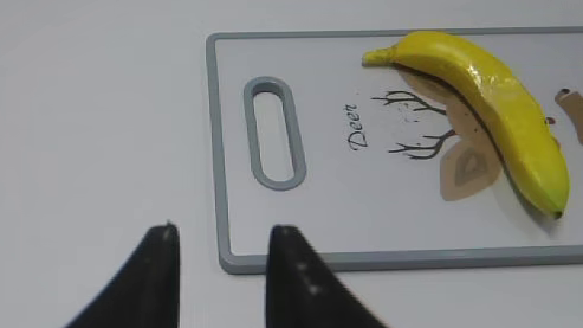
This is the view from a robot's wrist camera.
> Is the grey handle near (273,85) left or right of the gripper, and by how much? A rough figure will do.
5 cm right
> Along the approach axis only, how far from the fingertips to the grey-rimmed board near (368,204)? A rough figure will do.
26 cm
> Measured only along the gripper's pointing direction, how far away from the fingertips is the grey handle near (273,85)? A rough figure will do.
36 cm
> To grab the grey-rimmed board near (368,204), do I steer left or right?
Right
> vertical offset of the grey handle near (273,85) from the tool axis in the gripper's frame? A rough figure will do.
7 cm down
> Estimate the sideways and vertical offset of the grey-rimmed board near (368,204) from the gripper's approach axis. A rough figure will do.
11 cm right, 13 cm down
